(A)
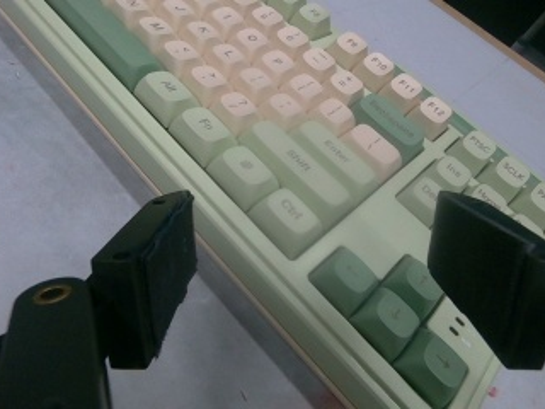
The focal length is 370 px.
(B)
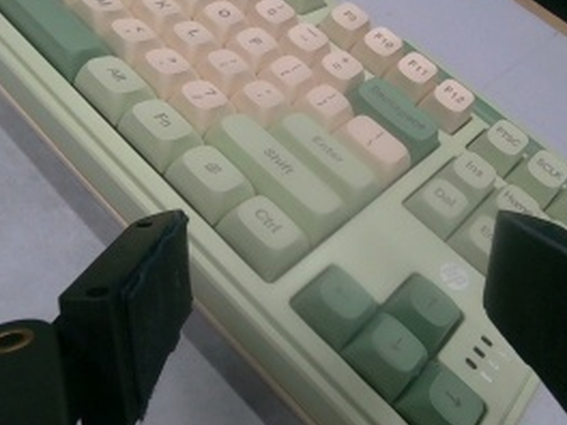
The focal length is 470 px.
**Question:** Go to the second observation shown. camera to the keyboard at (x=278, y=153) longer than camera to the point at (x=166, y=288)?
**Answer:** Yes.

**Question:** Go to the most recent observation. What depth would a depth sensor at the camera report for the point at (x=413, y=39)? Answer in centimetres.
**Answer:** 29.1

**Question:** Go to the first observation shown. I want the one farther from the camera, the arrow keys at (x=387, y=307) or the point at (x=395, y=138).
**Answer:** point at (x=395, y=138)

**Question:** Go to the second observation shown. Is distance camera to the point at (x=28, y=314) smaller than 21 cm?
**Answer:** Yes.

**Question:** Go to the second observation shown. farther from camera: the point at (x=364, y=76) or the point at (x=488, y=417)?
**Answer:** point at (x=364, y=76)

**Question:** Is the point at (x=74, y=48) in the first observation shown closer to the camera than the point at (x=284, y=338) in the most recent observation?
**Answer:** No.

